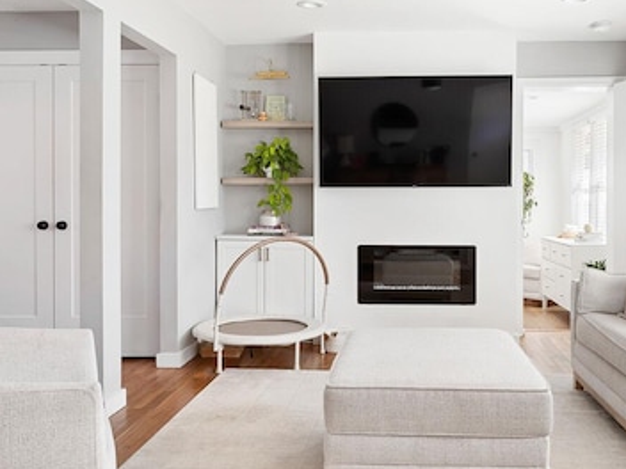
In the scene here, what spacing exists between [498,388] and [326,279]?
2325mm

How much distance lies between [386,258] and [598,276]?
1795mm

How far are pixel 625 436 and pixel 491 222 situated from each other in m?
2.19

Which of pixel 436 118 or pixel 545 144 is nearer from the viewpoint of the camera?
pixel 436 118

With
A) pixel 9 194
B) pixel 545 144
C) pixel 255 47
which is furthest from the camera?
pixel 545 144

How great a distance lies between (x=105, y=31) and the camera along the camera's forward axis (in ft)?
10.8

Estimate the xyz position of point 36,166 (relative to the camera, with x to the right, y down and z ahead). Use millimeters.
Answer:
(-1814, -460, 4406)

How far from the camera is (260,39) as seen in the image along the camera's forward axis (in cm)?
517

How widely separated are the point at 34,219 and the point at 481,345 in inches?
125

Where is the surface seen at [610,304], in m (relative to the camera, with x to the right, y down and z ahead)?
(1.67, 0.39, 3.37)

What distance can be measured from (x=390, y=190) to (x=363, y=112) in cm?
64

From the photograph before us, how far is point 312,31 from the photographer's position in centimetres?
483

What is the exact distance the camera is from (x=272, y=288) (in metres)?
4.96

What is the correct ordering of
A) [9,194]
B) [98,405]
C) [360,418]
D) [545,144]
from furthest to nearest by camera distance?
[545,144]
[9,194]
[360,418]
[98,405]

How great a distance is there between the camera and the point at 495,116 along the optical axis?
464 cm

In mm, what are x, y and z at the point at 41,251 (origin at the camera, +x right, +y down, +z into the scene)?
(-1786, 107, 4440)

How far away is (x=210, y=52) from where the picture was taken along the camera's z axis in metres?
4.99

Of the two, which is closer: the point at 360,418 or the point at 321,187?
the point at 360,418

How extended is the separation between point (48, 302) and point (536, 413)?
11.5 ft

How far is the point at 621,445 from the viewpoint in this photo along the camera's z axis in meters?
2.75

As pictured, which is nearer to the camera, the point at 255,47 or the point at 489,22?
the point at 489,22

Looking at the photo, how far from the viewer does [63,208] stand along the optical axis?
4.41m

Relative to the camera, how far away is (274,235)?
4.97 meters
